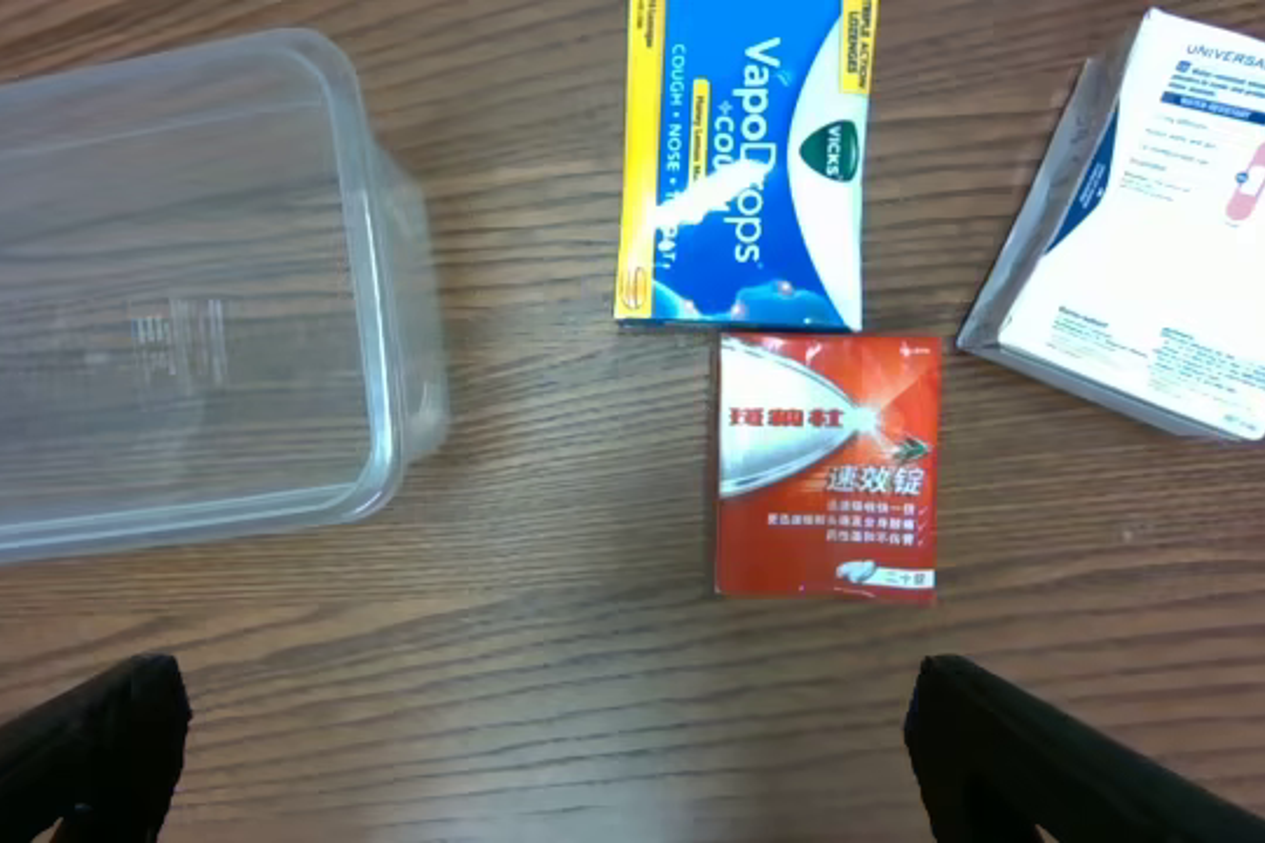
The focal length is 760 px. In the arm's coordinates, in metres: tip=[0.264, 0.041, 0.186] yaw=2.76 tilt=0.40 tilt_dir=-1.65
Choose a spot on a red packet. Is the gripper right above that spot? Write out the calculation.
Red packet: at (828, 443)
Spot straight below the gripper: (605, 487)
Error right in the image ≈ 0.074 m
Error up in the image ≈ 0.021 m
Image right, in the arm's axes = (cos(yaw), sin(yaw)) = (cos(2.76), sin(2.76)) = (-0.928, 0.372)
Image up, in the arm's axes = (-sin(yaw), cos(yaw)) = (-0.372, -0.928)
Move = error right * image right + error up * image up = 0.074 * (-0.928, 0.372) + 0.021 * (-0.372, -0.928) = (-0.076, 0.008) m
Goal = tip + move = (0.264, 0.041) + (-0.076, 0.008) = (0.188, 0.049) m
Length of the move = sqrt((-0.076)^2 + 0.008^2) = 0.076 m
Lined up (within 0.02 m)? 0.076 >= 0.02, so no
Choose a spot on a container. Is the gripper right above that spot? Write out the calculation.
Container: at (118, 347)
Spot straight below the gripper: (605, 487)
Error right in the image ≈ -0.206 m
Error up in the image ≈ 0.055 m
Image right, in the arm's axes = (cos(yaw), sin(yaw)) = (cos(2.76), sin(2.76)) = (-0.928, 0.372)
Image up, in the arm's axes = (-sin(yaw), cos(yaw)) = (-0.372, -0.928)
Move = error right * image right + error up * image up = -0.206 * (-0.928, 0.372) + 0.055 * (-0.372, -0.928) = (0.171, -0.128) m
Goal = tip + move = (0.264, 0.041) + (0.171, -0.128) = (0.435, -0.087) m
Length of the move = sqrt(0.171^2 + (-0.128)^2) = 0.214 m
Lined up (within 0.02 m)? 0.214 >= 0.02, so no
